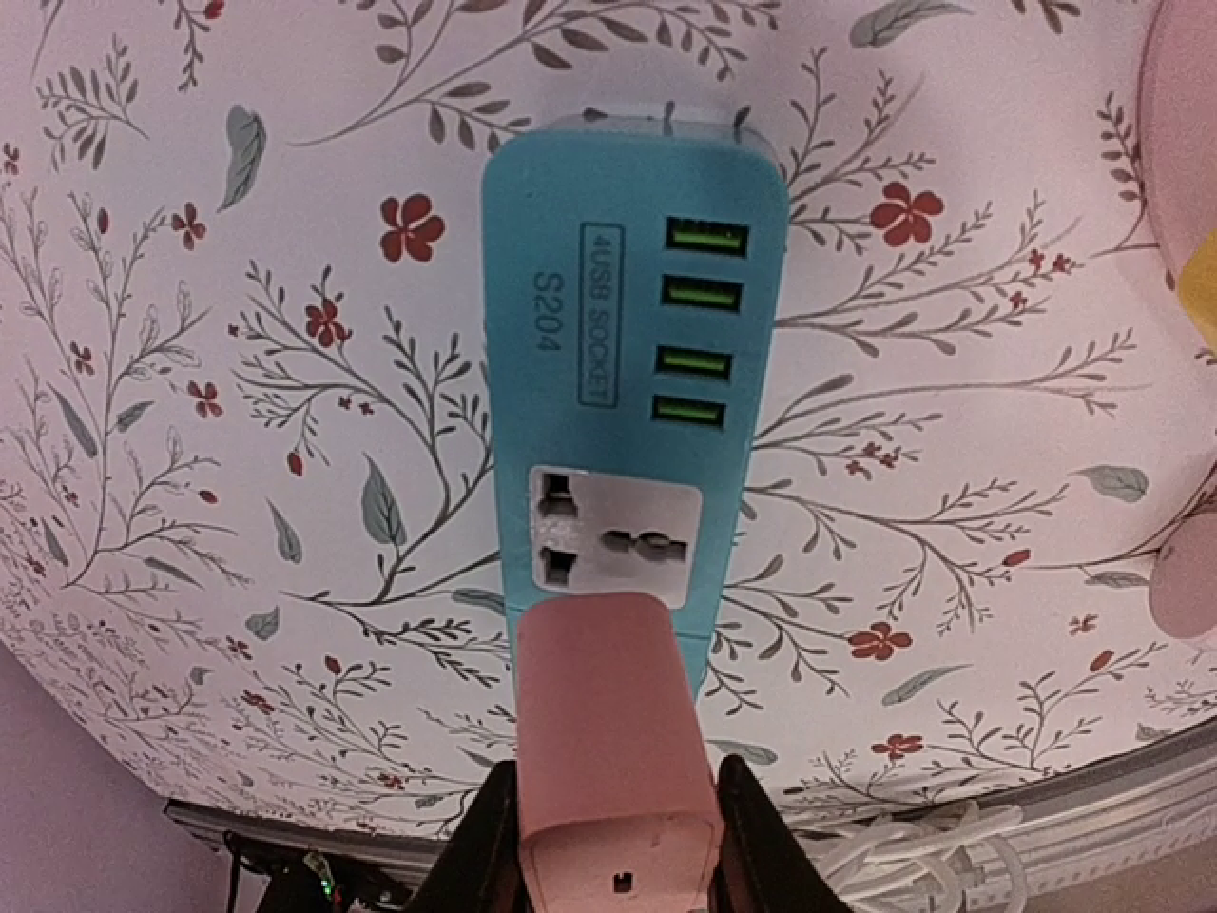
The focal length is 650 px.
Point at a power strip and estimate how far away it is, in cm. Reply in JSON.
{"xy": [636, 233], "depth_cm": 9.7}
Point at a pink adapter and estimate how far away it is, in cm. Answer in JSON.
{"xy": [618, 803], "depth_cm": 7.1}
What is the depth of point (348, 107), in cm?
11.9
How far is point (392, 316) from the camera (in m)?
0.146
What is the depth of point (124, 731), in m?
0.371
